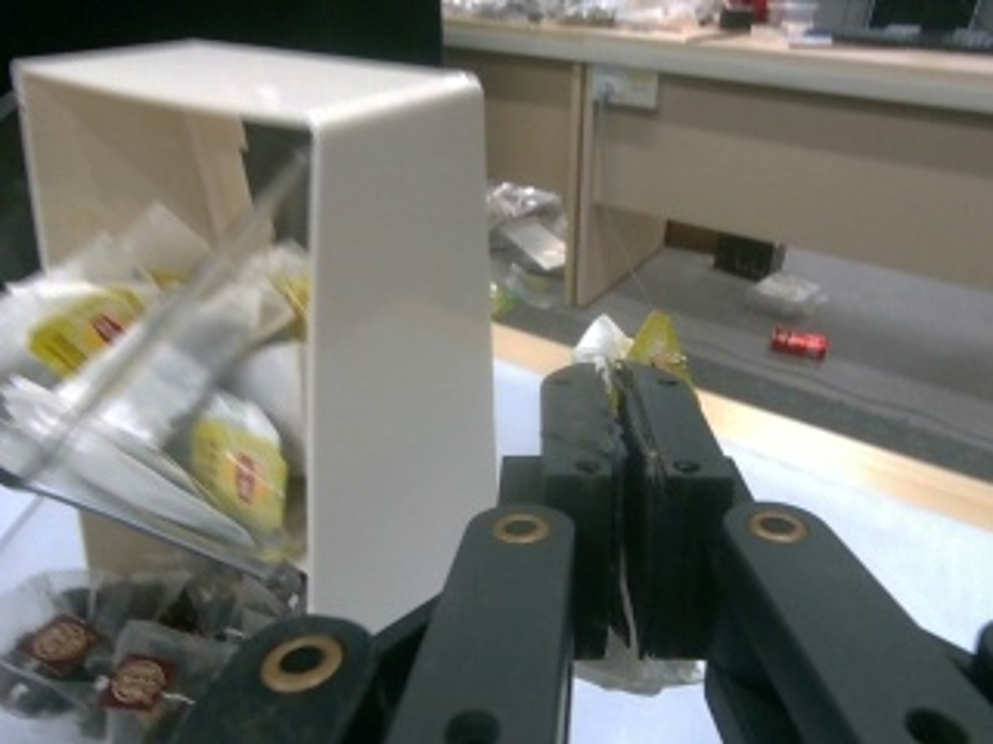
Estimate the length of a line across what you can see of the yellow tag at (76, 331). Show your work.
Real span ≈ 3.1 cm
Edges: (42, 359), (126, 291)
Apparent span = √((126 − 42)² + (359 − 291)²) = 108 px
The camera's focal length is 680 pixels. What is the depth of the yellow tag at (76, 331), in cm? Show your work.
Distance from the camera = focal length × real span ÷ apparent span = 680 × 3.1 ÷ 108 = 19.5 cm
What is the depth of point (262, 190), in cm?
27.6
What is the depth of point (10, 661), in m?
0.232
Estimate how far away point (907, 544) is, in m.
0.377
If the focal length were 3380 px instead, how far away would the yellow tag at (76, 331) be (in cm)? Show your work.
Distance from the camera = focal length × real span ÷ apparent span = 3380 × 3.1 ÷ 108 = 97.0 cm
